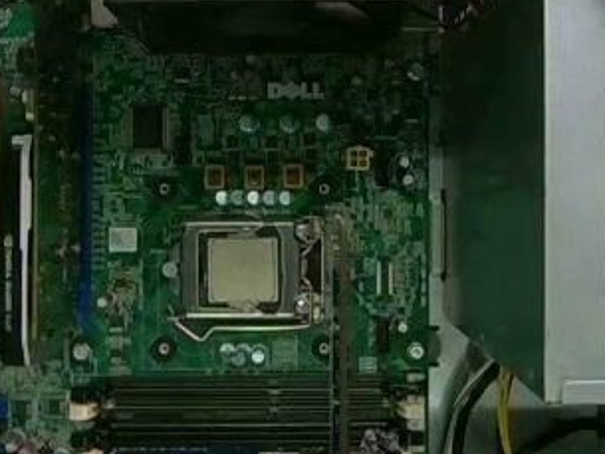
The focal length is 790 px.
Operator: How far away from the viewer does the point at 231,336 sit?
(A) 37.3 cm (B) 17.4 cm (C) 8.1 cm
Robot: A
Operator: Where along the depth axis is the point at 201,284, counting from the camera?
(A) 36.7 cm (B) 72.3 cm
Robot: A
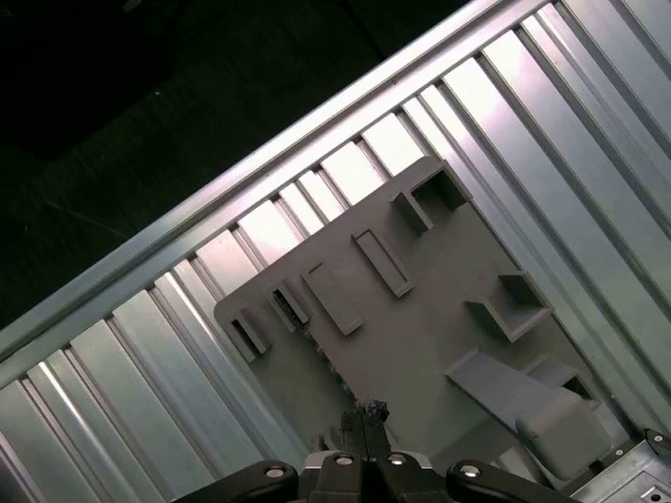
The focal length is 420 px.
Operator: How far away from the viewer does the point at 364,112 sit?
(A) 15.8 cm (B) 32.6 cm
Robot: B
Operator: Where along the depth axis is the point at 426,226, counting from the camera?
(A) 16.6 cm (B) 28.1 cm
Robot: B
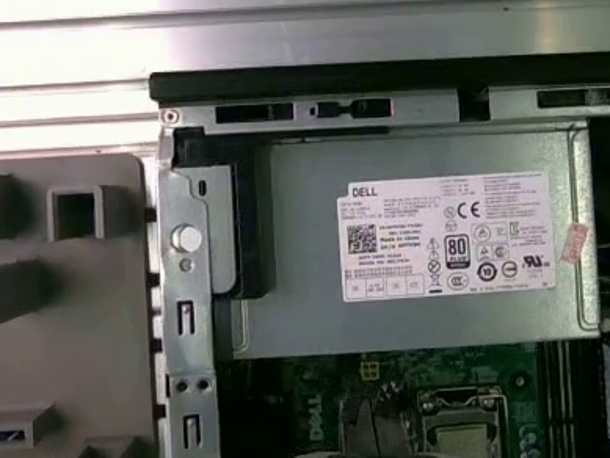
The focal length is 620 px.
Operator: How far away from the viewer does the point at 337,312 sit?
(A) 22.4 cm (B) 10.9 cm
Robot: A
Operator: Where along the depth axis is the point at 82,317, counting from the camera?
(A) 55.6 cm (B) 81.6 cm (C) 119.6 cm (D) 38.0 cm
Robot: D
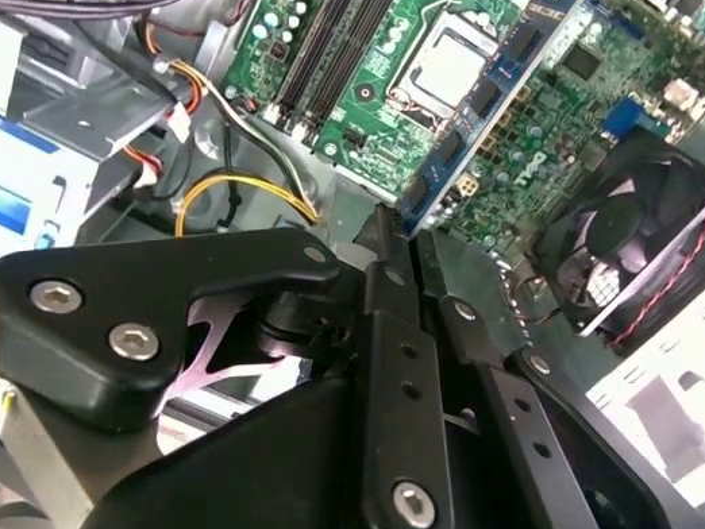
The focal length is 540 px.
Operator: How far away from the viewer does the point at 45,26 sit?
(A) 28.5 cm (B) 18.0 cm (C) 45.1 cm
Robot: A
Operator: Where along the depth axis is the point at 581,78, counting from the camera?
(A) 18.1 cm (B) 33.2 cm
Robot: B
